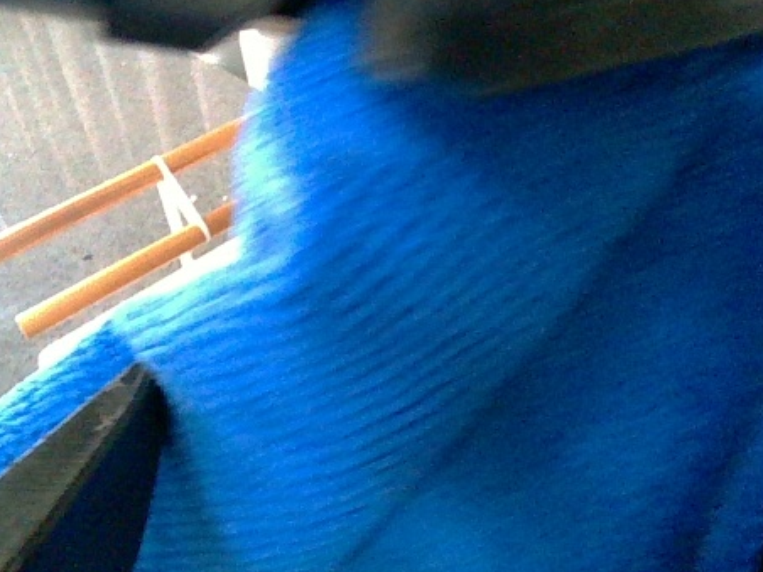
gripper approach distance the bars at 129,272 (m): 0.266
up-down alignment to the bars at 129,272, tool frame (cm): down: 16.0
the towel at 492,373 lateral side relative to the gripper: right
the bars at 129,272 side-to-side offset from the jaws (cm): left: 12.7
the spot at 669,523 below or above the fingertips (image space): below
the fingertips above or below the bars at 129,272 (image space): below
